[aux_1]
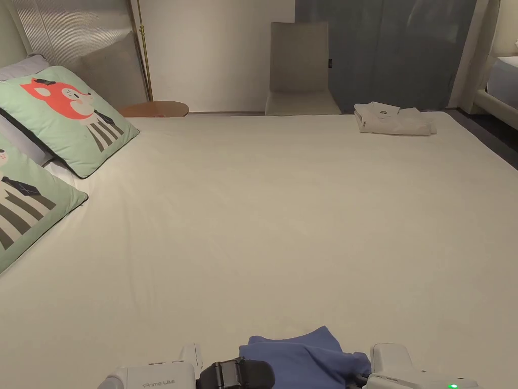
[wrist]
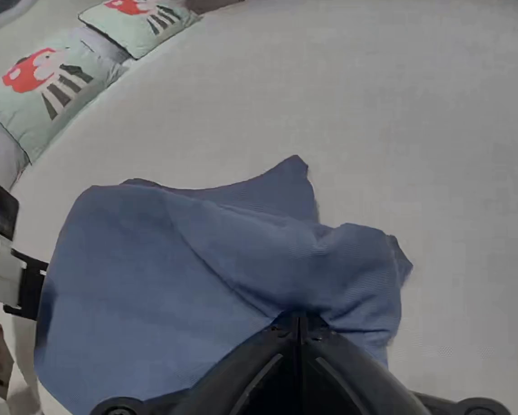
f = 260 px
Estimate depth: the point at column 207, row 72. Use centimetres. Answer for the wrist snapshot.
36.8 cm

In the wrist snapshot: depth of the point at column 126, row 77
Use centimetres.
65.5 cm

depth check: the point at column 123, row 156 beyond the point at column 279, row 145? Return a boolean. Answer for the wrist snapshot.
true

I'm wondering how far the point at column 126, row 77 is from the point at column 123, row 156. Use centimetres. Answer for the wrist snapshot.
54.4 cm

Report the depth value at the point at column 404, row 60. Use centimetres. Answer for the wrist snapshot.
21.8 cm

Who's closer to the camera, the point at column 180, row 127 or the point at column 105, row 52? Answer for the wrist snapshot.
the point at column 180, row 127

